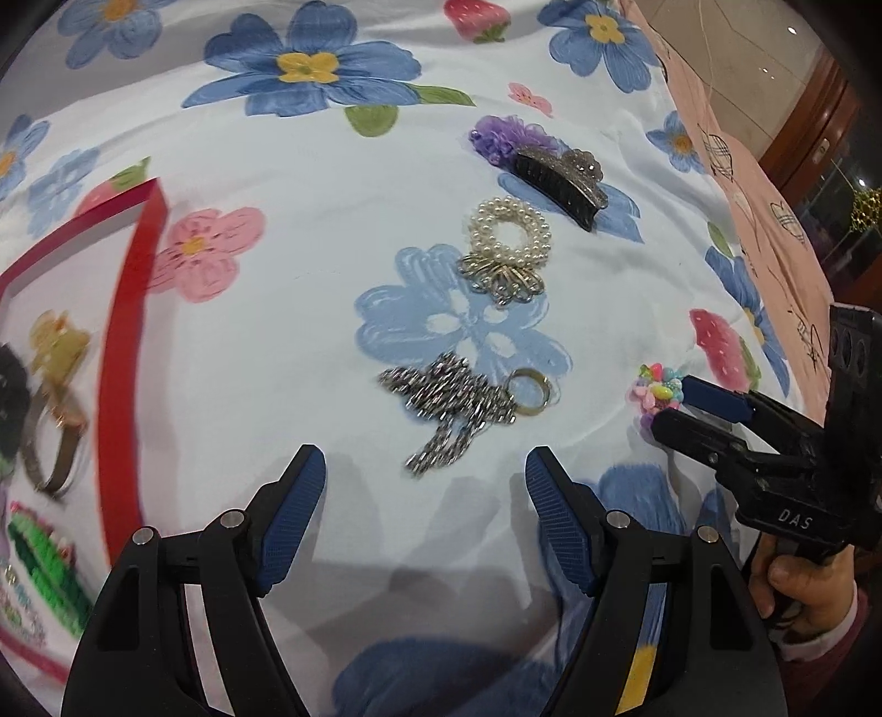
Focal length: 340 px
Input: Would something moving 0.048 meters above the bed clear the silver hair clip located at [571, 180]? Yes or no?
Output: Yes
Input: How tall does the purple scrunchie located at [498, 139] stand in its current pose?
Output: Roughly 0.031 meters
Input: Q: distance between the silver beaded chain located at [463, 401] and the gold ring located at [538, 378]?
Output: Roughly 0.044 meters
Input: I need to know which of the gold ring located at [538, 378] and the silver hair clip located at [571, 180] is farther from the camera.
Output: The silver hair clip
